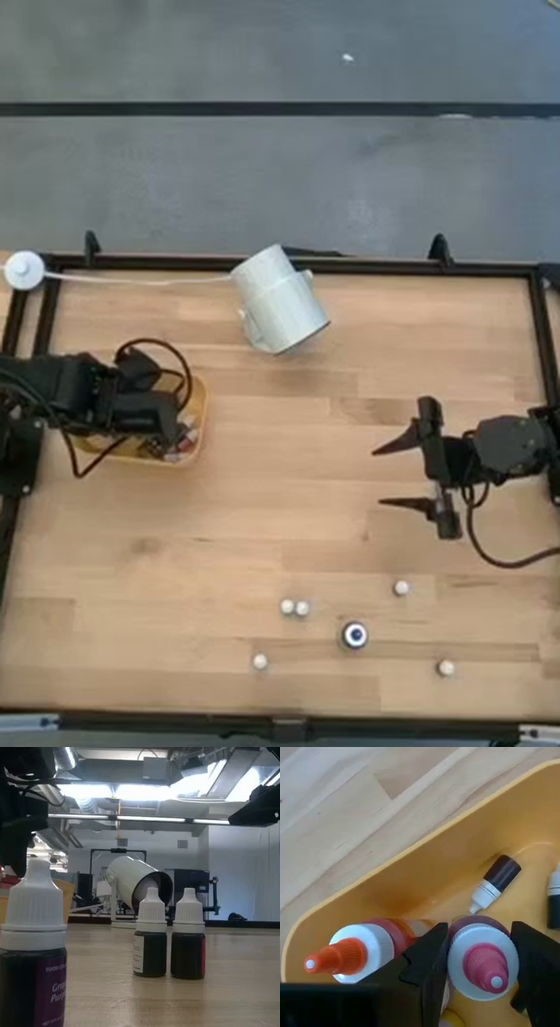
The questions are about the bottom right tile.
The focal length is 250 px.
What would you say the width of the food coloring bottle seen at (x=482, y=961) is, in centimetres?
2.5cm
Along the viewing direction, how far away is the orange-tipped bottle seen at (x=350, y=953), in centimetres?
9.9cm
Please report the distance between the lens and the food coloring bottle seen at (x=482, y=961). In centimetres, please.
8.3cm
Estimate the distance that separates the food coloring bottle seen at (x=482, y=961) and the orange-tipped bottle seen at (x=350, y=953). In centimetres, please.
5.3cm
